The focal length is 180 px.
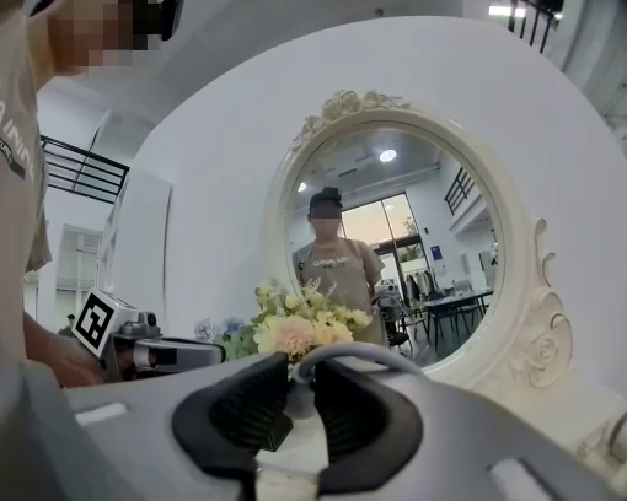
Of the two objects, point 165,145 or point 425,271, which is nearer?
point 425,271

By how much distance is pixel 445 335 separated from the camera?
29.8 centimetres

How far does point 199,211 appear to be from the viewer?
707 mm

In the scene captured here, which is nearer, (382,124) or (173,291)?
(382,124)

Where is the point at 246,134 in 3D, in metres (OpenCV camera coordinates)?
(-0.265, -0.474, 0.663)

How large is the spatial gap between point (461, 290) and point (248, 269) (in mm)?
518

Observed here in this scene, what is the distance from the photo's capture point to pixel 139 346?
0.464 feet

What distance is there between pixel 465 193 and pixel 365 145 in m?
0.264

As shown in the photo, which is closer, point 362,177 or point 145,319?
point 145,319

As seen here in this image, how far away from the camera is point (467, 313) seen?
29.3 centimetres

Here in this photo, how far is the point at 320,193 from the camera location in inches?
18.04

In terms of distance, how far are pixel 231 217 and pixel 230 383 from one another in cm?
60.9

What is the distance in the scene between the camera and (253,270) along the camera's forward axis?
50.1cm

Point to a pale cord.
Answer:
(369, 354)

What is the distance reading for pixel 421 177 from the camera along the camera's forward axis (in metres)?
0.380

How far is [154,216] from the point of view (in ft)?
2.638

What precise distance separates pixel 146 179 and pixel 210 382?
1.237 meters

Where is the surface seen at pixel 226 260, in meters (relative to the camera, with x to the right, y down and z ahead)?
(-0.280, 0.032, 0.564)
